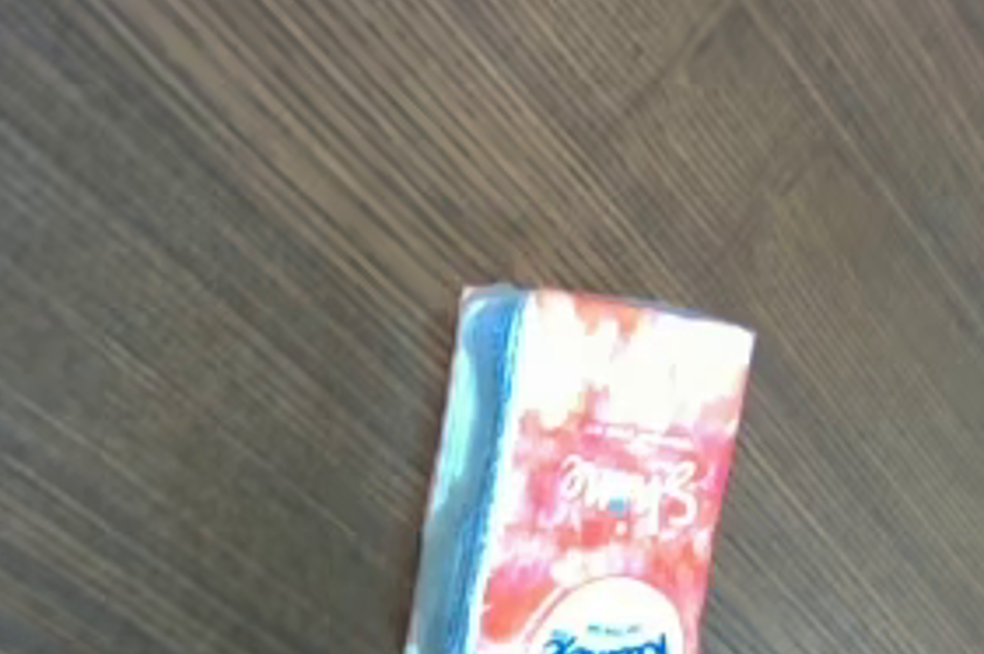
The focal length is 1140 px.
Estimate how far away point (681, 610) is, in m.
0.218
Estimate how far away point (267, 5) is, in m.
0.186
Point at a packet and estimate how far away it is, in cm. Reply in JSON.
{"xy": [597, 389], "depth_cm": 19.9}
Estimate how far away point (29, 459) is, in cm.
17.9
